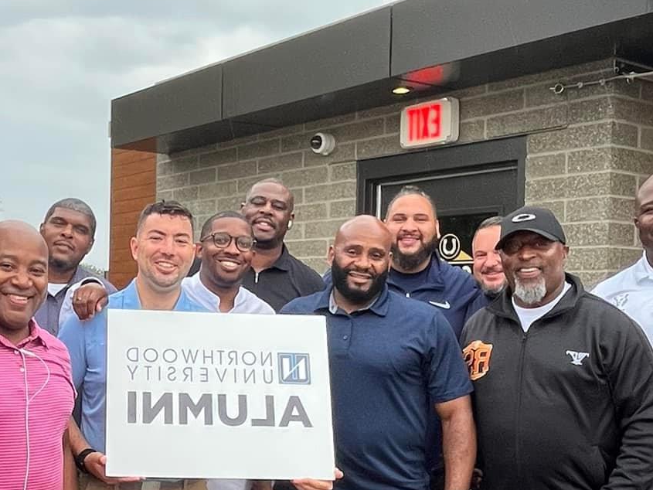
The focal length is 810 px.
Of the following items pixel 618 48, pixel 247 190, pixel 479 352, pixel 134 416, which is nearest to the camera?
pixel 134 416

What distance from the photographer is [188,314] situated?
2.85m

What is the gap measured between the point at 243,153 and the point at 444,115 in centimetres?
215

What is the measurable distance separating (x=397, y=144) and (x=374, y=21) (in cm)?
96

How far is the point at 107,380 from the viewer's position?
105 inches

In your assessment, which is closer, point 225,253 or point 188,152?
point 225,253

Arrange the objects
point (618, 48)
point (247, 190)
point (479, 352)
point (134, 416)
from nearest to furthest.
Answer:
point (134, 416) → point (479, 352) → point (618, 48) → point (247, 190)

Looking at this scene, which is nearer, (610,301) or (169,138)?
(610,301)

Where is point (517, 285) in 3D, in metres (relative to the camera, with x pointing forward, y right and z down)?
(3.19, 0.67, 0.16)

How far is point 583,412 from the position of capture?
3014 mm

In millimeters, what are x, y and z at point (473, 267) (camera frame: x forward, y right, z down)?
(5048, 812, 149)

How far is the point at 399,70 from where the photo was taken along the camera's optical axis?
18.7 ft

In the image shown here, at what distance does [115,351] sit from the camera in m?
2.69

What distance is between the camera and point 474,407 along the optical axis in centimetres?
316

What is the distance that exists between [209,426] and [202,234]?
1082 millimetres

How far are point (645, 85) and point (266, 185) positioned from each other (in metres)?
2.53

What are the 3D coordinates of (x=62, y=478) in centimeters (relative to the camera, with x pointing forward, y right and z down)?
(243, -84, 75)

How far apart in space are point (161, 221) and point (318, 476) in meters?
1.12

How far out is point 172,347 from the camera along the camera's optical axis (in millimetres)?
2804

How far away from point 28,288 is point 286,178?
4956mm

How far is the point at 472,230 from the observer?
20.0 feet

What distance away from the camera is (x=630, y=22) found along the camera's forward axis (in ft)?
15.6
